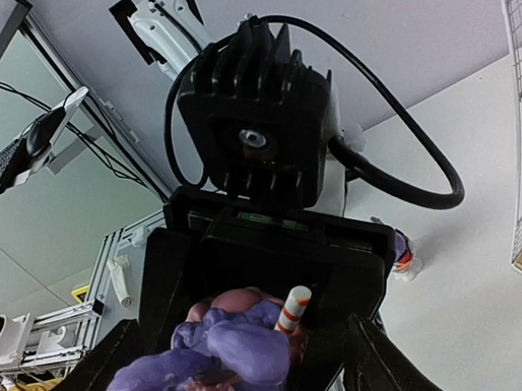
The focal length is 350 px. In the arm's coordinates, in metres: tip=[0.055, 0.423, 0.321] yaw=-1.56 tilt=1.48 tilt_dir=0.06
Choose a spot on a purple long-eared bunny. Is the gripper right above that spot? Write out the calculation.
Purple long-eared bunny: pixel (238, 344)
Spot straight below the gripper: below the image
Offset right in the image ≈ 0.000 m
Offset up in the image ≈ -0.003 m
Image right, in the arm's axes = (cos(yaw), sin(yaw)) = (cos(-1.56), sin(-1.56)) = (0.011, -1.000)
Image up, in the arm's axes = (-sin(yaw), cos(yaw)) = (1.000, 0.011)
Move = offset right · image right + offset up · image up = 0.000 · (0.011, -1.000) + (-0.003) · (1.000, 0.011) = (-0.003, 0.000) m
Target = tip + move = (0.055, 0.423) + (-0.003, 0.000) = (0.052, 0.423) m
Distance to move = √((-0.003)² + 0.000²) = 0.003 m
Lined up (within 0.02 m)? 0.003 < 0.02, so yes
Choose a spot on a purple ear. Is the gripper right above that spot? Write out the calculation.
Purple ear: pixel (147, 375)
Spot straight below the gripper: below the image
Offset right in the image ≈ -0.023 m
Offset up in the image ≈ -0.014 m (measured parallel to the ground, though from here the point appears above the landing spot)
Image right, in the arm's axes = (cos(yaw), sin(yaw)) = (cos(-1.56), sin(-1.56)) = (0.011, -1.000)
Image up, in the arm's axes = (-sin(yaw), cos(yaw)) = (1.000, 0.011)
Move = offset right · image right + offset up · image up = -0.023 · (0.011, -1.000) + (-0.014) · (1.000, 0.011) = (-0.014, 0.023) m
Target = tip + move = (0.055, 0.423) + (-0.014, 0.023) = (0.041, 0.446) m
Distance to move = √((-0.014)² + 0.023²) = 0.027 m
Lined up (within 0.02 m)? 0.027 ≥ 0.02, so no
